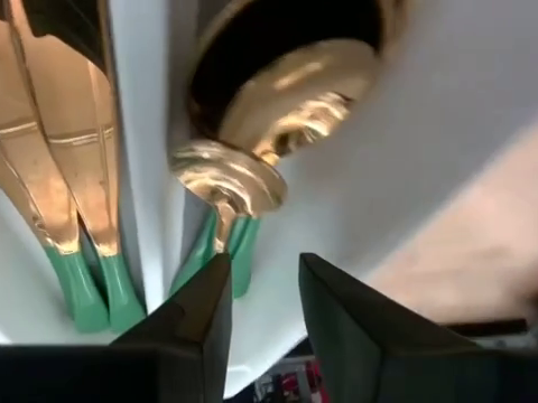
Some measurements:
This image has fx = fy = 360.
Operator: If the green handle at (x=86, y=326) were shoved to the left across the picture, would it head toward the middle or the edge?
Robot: the edge
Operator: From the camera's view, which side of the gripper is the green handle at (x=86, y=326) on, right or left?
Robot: left
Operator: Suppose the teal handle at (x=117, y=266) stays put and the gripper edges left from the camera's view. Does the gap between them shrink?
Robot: yes
